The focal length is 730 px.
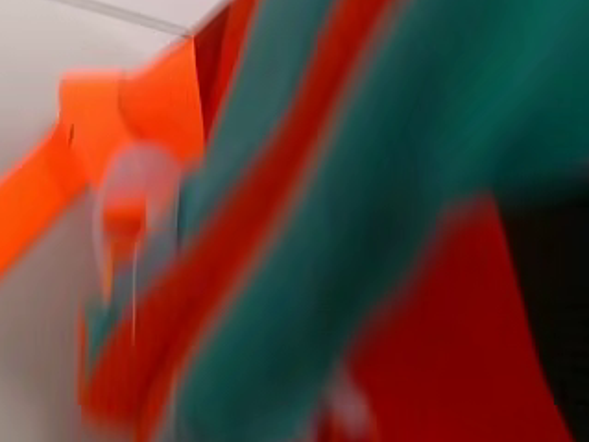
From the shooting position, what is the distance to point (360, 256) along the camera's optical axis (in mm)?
77

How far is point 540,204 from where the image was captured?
0.083m

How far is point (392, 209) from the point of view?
76mm

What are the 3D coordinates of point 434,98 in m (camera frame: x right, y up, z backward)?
(0.013, 0.011, -0.069)

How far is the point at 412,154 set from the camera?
7.2 cm

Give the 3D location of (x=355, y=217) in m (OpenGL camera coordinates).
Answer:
(0.006, 0.000, -0.074)

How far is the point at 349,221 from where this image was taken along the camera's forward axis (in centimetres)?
7.4

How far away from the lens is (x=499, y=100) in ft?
0.230

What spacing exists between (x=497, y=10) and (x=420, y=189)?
19mm

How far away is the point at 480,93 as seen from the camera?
0.229 ft

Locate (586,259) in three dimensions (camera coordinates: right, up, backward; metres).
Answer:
(0.030, -0.004, -0.082)

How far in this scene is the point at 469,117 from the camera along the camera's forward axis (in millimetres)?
71

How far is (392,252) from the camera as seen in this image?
78 millimetres
